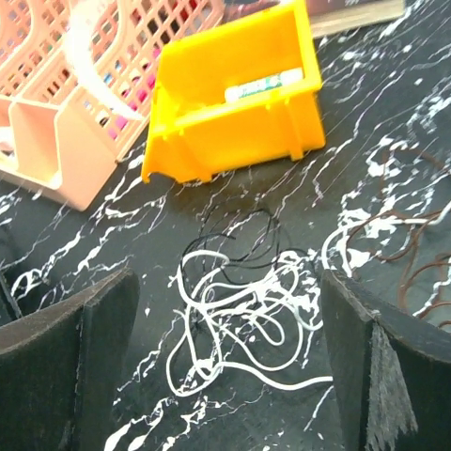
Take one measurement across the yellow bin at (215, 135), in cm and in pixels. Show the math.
Physical size ≈ 13.2 cm
Edge pixels: (209, 30), (242, 166)
Size in pixels = sqrt((242 - 209)^2 + (166 - 30)^2) = 140 px
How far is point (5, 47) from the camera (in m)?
0.542
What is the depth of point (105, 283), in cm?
12.4
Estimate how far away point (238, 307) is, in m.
0.316
